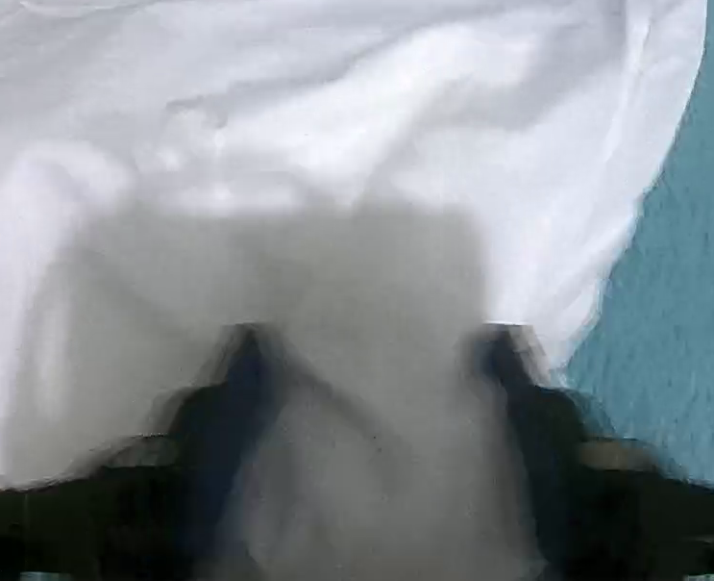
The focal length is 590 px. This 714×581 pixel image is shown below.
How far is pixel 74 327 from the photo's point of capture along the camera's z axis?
0.153 m

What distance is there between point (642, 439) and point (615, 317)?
0.031 metres

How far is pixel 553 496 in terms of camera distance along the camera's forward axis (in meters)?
0.082

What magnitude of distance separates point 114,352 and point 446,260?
0.089 meters

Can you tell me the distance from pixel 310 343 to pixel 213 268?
0.035 metres

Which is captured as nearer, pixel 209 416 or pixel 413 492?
pixel 209 416

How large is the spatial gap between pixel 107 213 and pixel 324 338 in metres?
0.076

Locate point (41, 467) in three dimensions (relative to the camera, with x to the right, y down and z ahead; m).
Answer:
(-0.085, 0.052, 0.142)

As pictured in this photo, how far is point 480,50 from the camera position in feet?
0.551

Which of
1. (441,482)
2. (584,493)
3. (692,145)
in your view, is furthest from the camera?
(692,145)

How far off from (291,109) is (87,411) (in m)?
0.101

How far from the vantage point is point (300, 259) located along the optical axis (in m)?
0.148

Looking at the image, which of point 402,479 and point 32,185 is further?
point 32,185

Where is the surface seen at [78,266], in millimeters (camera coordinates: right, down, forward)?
(-80, -4, 158)

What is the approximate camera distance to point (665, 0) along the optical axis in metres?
0.170

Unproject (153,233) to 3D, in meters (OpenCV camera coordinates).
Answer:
(-0.056, -0.015, 0.157)

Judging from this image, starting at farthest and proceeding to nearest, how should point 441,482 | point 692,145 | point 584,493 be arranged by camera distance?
point 692,145, point 441,482, point 584,493

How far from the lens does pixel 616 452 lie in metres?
0.082

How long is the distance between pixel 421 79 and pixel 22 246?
131 mm

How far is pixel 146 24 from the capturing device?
0.662 feet

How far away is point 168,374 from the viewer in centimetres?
14.5

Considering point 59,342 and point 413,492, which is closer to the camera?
point 413,492

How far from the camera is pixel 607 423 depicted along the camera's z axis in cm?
12.6
